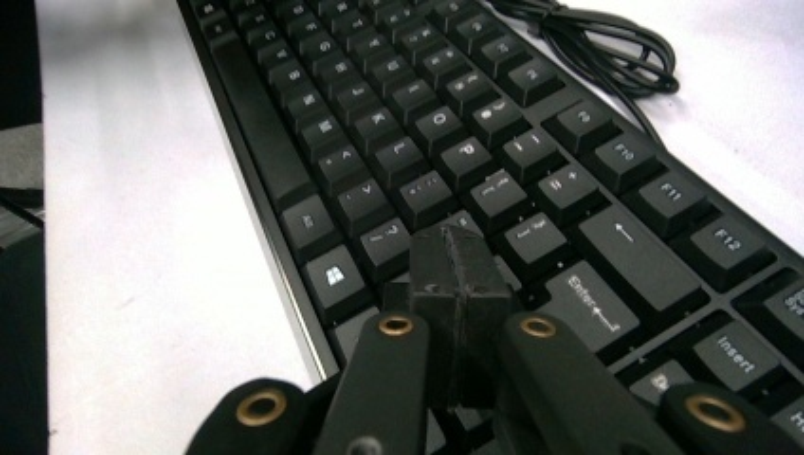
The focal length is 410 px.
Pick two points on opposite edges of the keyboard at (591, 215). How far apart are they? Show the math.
Physical size ≈ 17.8 cm
Edge pixels: (239, 164), (783, 244)
Size in pixels = √((783 - 239)² + (244 - 164)²) = 550 px
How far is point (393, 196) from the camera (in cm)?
14.3
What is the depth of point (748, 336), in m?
0.098
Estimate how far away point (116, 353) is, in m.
0.146
